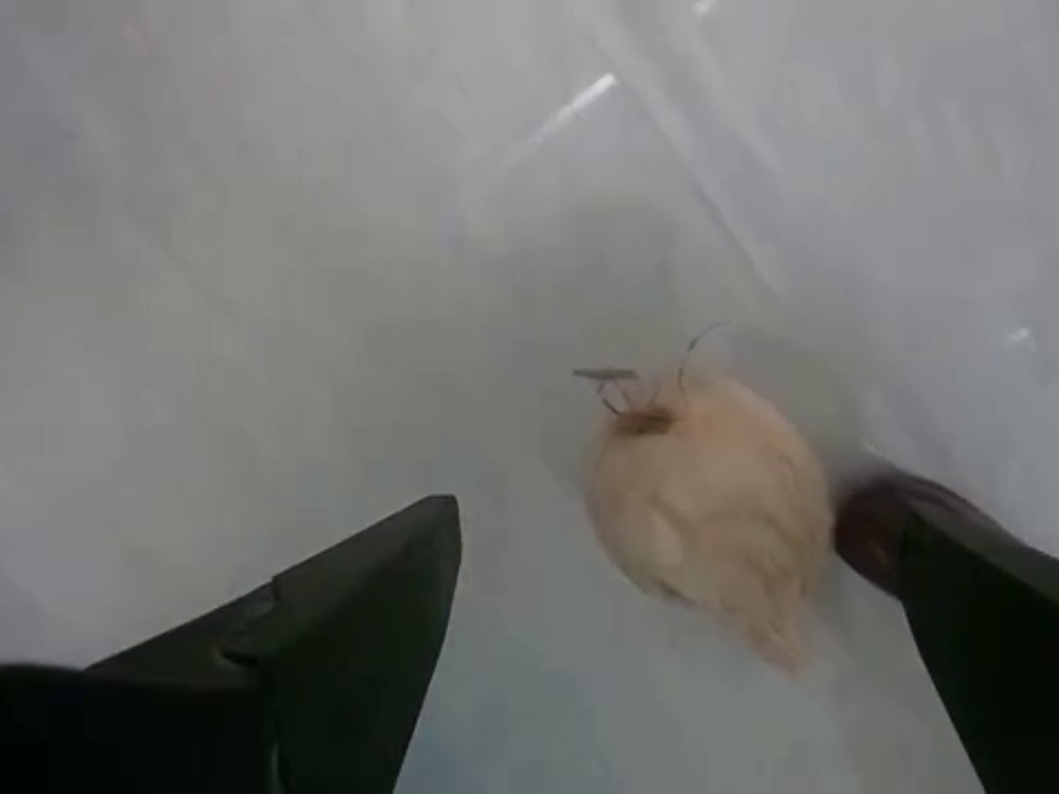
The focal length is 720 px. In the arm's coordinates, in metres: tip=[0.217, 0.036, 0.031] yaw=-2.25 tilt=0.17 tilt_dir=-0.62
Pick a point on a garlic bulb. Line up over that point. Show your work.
Garlic bulb: pixel (707, 503)
Going straight down, the gripper lands at: (684, 518)
Gap right in the image ≈ 0.004 m
Gap up in the image ≈ 0.002 m
Image right, in the arm's axes = (cos(yaw), sin(yaw)) = (cos(-2.25), sin(-2.25)) = (-0.628, -0.778)
Image up, in the arm's axes = (-sin(yaw), cos(yaw)) = (0.778, -0.628)
Move = gap right × image right + gap up × image up = 0.004 × (-0.628, -0.778) + 0.002 × (0.778, -0.628) = (-0.001, -0.004) m
New position = tip + move = (0.217, 0.036) + (-0.001, -0.004) = (0.216, 0.032) m
Distance to move = √((-0.001)² + (-0.004)²) = 0.004 m
Lined up already (within 0.02 m)? 0.004 < 0.02, so yes
